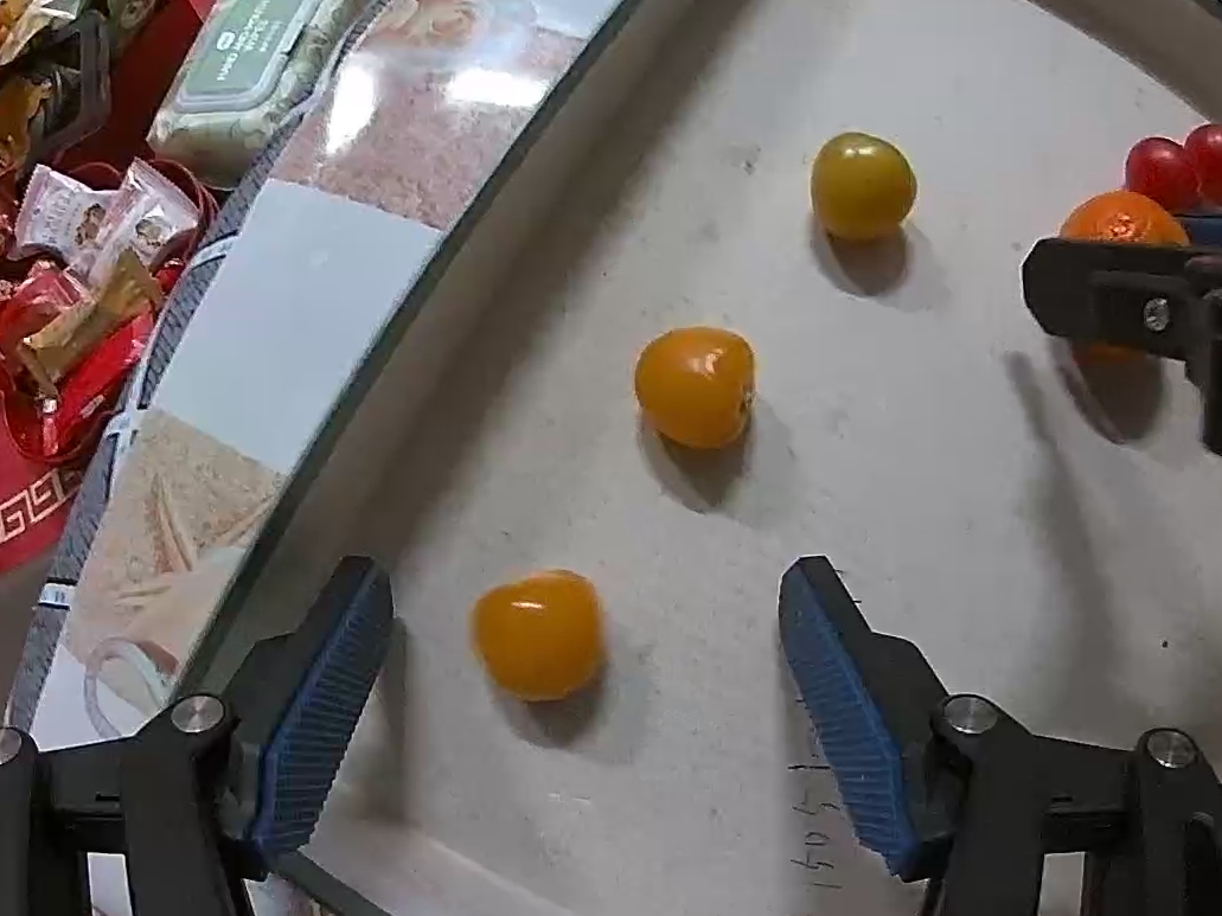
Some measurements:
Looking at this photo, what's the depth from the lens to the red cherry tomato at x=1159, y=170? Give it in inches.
5.2 inches
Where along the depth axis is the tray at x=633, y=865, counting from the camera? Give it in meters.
0.113 meters
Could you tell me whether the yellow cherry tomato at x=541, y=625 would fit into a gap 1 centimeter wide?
No
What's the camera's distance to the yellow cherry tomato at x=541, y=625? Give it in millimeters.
111 millimeters
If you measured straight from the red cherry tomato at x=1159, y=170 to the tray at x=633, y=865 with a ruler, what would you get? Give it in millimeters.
194 millimeters
